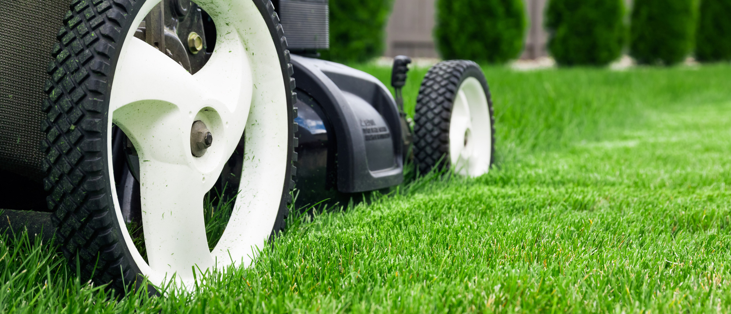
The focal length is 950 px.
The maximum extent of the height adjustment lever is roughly 0.16 m.
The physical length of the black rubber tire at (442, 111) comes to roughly 0.19 m.
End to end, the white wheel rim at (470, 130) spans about 0.17 m.
